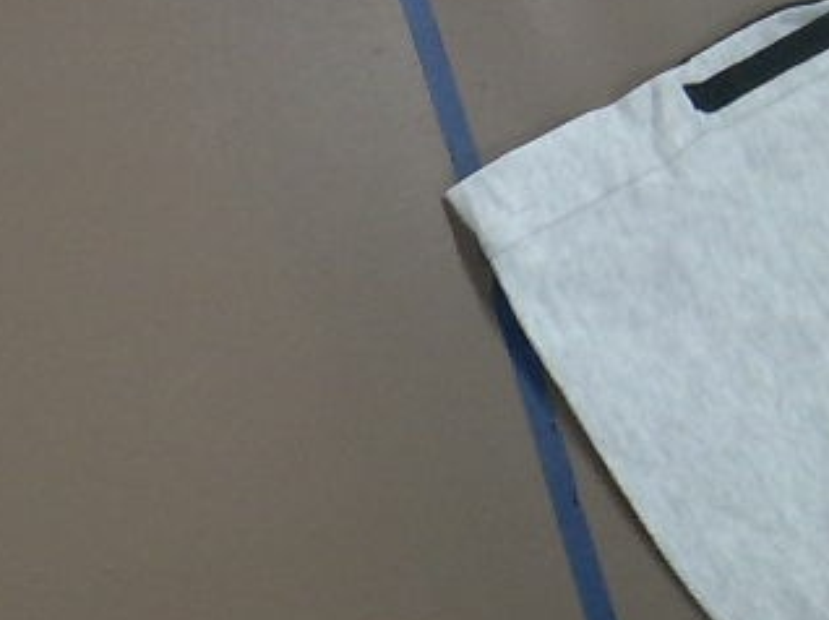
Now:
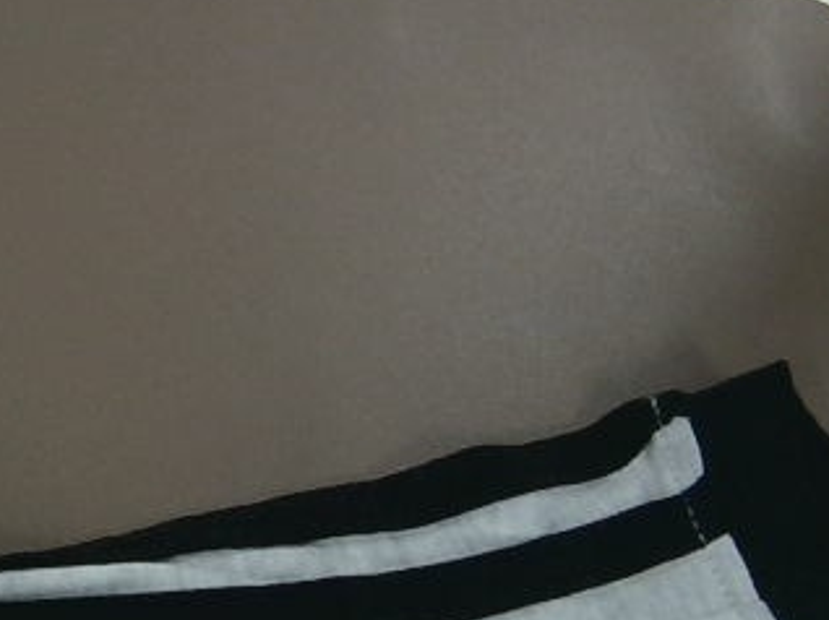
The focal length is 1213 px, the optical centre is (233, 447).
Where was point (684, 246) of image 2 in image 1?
out of view
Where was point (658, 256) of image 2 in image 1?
out of view
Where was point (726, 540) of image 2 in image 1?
out of view
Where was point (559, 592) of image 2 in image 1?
out of view
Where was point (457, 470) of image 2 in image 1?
out of view
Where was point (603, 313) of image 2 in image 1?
out of view
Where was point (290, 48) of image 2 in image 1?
out of view
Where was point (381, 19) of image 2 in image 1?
out of view
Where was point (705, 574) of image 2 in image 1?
out of view
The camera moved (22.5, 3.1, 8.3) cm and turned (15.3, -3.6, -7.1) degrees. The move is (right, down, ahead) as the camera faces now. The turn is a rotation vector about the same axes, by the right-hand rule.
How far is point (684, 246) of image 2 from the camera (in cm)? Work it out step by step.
In image 1: out of view, so can't triangulate
Depth ≈ 26.3 cm
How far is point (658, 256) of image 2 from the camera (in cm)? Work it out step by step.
In image 1: out of view, so can't triangulate
Depth ≈ 26.1 cm
